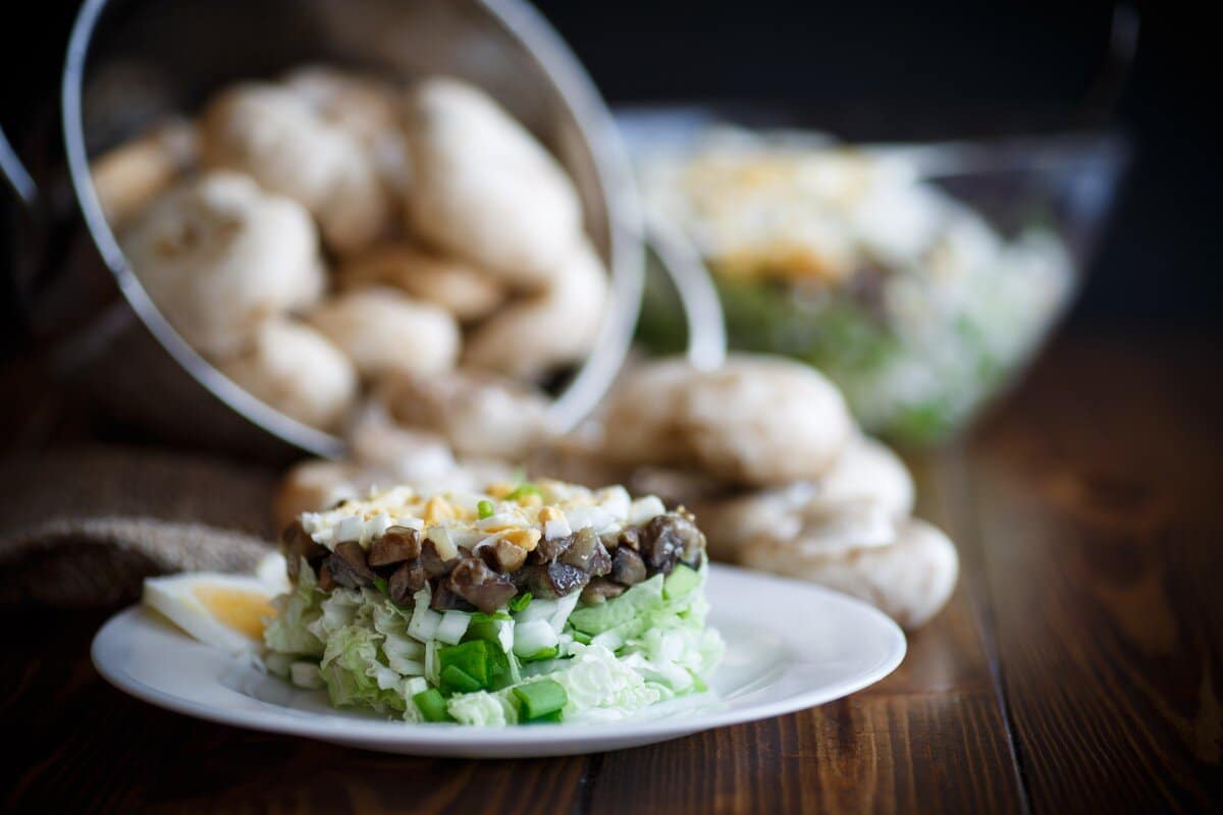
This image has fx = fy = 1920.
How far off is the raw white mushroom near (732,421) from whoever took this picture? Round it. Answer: The z-distance from the camera to the raw white mushroom near (732,421) is 56 centimeters.
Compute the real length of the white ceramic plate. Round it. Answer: Taking its longest dimension, the white ceramic plate measures about 18 centimeters.
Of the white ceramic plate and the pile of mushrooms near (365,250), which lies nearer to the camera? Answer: Between the white ceramic plate and the pile of mushrooms near (365,250), the lens is nearest to the white ceramic plate.
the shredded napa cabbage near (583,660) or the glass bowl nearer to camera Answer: Between the shredded napa cabbage near (583,660) and the glass bowl, the lens is nearest to the shredded napa cabbage.
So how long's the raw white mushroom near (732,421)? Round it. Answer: In real life, the raw white mushroom near (732,421) is about 7 centimeters long.
